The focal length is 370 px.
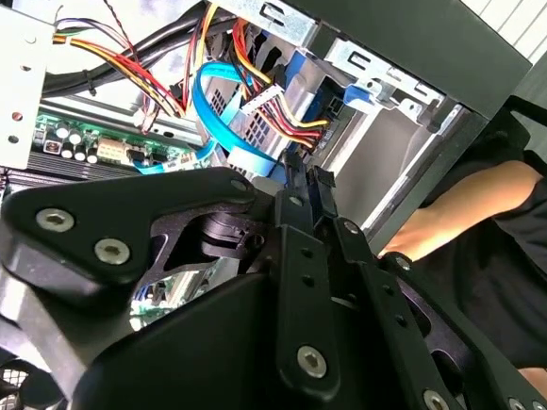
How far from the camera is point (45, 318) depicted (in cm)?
6.5

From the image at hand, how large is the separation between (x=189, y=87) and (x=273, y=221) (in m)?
0.172

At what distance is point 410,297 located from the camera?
0.110 metres

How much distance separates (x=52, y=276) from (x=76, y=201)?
0.057 ft

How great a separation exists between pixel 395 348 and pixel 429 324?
3.6 cm

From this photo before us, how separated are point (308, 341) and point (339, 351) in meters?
0.014

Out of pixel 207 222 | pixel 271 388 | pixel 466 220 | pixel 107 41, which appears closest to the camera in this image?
pixel 271 388

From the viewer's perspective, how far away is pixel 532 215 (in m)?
0.549

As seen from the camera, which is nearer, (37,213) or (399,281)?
(37,213)

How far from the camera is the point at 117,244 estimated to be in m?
0.071

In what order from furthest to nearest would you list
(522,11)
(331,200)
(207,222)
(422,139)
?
(522,11)
(422,139)
(331,200)
(207,222)

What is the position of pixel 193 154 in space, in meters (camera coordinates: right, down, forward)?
(-0.063, -0.041, 0.298)

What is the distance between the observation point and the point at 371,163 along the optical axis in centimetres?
28.1

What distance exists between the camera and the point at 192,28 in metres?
0.232

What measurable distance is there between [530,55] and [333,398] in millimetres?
535

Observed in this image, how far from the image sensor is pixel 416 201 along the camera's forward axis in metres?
0.247

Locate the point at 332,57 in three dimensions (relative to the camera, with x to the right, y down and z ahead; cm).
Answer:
(2.6, -6.6, 16.5)

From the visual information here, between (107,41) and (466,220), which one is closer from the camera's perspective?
(107,41)

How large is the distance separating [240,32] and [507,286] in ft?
2.056

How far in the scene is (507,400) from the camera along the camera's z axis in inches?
3.09

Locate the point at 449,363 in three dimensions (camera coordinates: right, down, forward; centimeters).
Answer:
(4.7, 4.2, 9.7)

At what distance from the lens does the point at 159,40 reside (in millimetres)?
236
